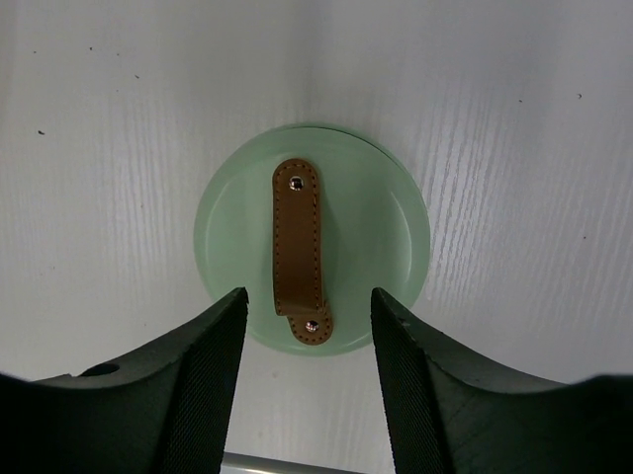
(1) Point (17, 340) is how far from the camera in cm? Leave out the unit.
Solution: 22.6
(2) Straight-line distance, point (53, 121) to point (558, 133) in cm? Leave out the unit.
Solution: 23.3
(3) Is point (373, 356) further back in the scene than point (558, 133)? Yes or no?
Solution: yes
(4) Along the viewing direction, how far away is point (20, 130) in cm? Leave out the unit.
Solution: 19.0
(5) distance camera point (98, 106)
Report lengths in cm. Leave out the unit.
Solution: 18.2
